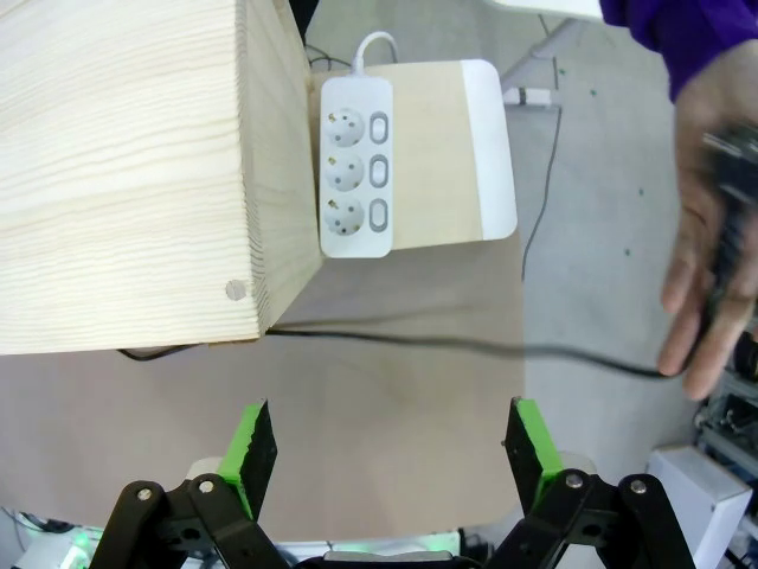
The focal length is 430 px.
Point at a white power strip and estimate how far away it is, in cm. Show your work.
Pixel: (357, 222)
Edge pixels: (320, 152), (392, 152)
Size in pixels = 392 − 320 = 72 px
Actual size ≈ 6.8 cm
Depth = focal length × actual size ÷ size in pixels = 430 × 6.8 ÷ 72 = 40.6 cm
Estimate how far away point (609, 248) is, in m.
1.436
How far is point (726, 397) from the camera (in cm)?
137.1
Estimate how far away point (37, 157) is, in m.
0.140
